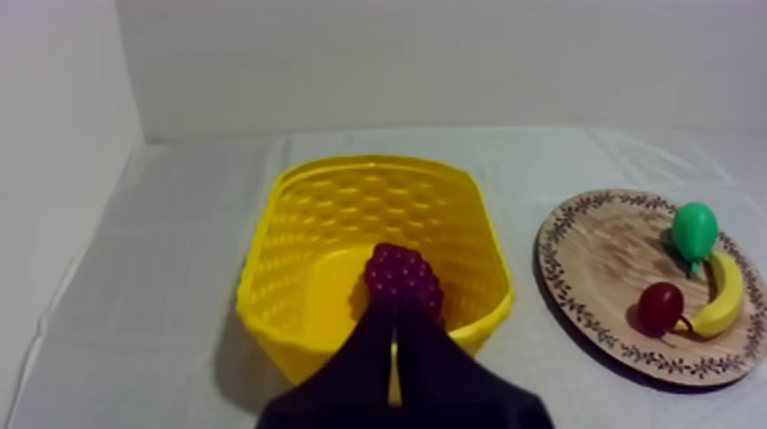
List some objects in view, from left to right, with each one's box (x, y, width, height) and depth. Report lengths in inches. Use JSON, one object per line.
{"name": "yellow plastic basket", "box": [236, 155, 276, 228], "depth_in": 17.0}
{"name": "purple toy grapes", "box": [364, 243, 79, 82], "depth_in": 16.0}
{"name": "brown round plate", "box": [536, 189, 231, 198], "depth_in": 19.2}
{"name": "red toy cherry", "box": [637, 282, 51, 53], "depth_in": 14.5}
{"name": "green toy fruit", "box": [671, 202, 47, 72], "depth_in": 17.5}
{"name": "yellow toy banana", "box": [676, 252, 68, 86], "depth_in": 14.1}

